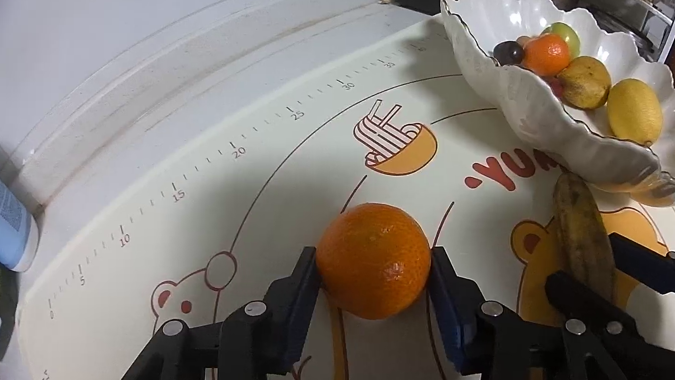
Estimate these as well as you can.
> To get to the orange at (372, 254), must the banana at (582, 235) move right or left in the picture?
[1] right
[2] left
2
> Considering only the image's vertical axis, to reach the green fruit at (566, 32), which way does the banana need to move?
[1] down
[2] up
2
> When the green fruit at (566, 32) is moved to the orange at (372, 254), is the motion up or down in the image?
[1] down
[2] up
1
